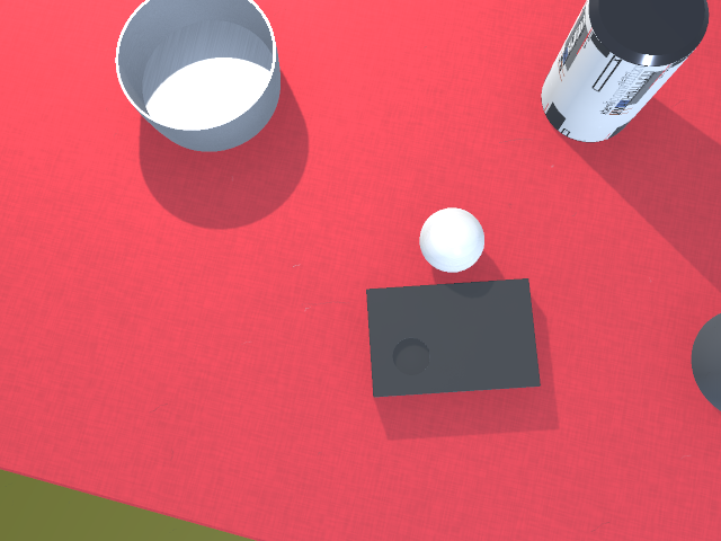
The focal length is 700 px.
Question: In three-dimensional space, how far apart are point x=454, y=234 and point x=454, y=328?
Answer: 6.2 centimeters.

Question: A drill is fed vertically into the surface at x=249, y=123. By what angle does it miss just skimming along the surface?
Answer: 3 degrees.

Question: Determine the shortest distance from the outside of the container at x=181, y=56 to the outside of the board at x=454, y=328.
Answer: 13.8 centimeters.

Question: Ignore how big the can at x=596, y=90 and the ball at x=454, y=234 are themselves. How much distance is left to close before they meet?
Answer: 9.3 centimeters.

